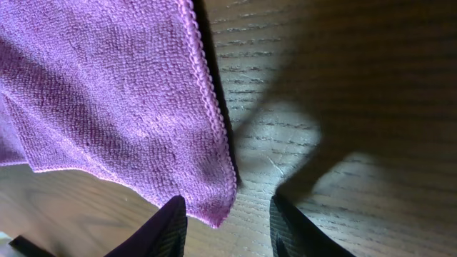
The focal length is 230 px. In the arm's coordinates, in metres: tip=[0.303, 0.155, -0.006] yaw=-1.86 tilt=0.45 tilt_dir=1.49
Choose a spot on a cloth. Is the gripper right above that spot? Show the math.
Cloth: pixel (110, 111)
Spot straight below the gripper: (232, 200)
Offset right in the picture ≈ -0.061 m
Offset up in the picture ≈ 0.031 m
Picture right, in the arm's axes = (cos(yaw), sin(yaw)) = (cos(-1.86), sin(-1.86)) = (-0.285, -0.958)
Picture up, in the arm's axes = (-sin(yaw), cos(yaw)) = (0.958, -0.285)
Move = offset right * picture right + offset up * picture up = -0.061 * (-0.285, -0.958) + 0.031 * (0.958, -0.285) = (0.047, 0.050) m
Goal = tip + move = (0.303, 0.155) + (0.047, 0.050) = (0.350, 0.205) m
Length of the move = sqrt(0.047^2 + 0.050^2) = 0.069 m
Lined up (within 0.02 m)? 0.069 >= 0.02, so no
